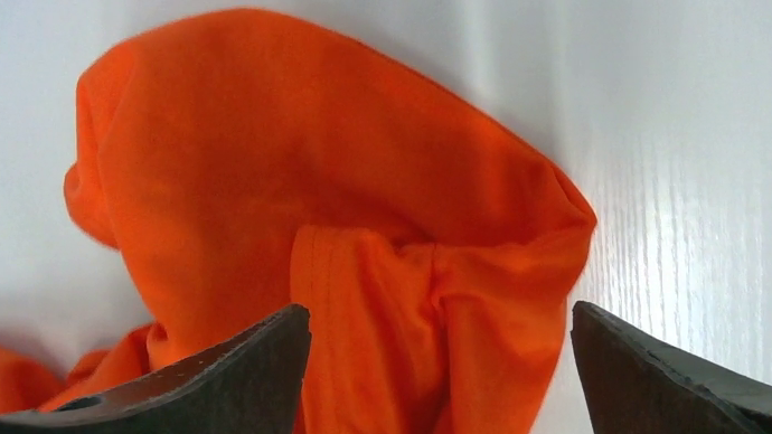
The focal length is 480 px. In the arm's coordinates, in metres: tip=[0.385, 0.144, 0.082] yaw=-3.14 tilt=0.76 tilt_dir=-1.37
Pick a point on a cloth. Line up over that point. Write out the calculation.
Cloth: pixel (288, 178)
Where the gripper would land: (454, 294)
Error right in the picture ≈ -0.073 m
Error up in the picture ≈ 0.042 m
Picture right, in the arm's axes = (cos(yaw), sin(yaw)) = (cos(-3.14), sin(-3.14)) = (-1.000, -0.002)
Picture up, in the arm's axes = (-sin(yaw), cos(yaw)) = (0.002, -1.000)
Move = error right * picture right + error up * picture up = -0.073 * (-1.000, -0.002) + 0.042 * (0.002, -1.000) = (0.073, -0.042) m
New position = tip + move = (0.385, 0.144) + (0.073, -0.042) = (0.458, 0.102) m
Distance to move = sqrt(0.073^2 + (-0.042)^2) = 0.084 m
Lined up already (within 0.02 m)? 0.084 >= 0.02, so no
